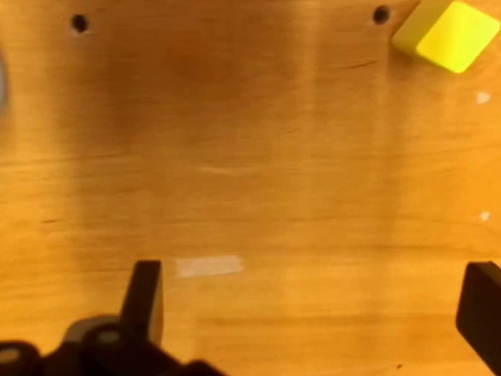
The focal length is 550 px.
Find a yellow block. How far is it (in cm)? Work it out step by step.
Position in the image: (458, 36)
Endpoints: (410, 14), (481, 52)
Apparent span = √((481 - 410)² + (52 - 14)²) = 81 px
Actual span ≈ 4.0 cm
Distance = focal length × actual span / apparent span = 550 × 4.0 / 81 = 27.2 cm
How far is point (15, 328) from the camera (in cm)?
34.2
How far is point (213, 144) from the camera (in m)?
0.306
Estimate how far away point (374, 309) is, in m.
0.345
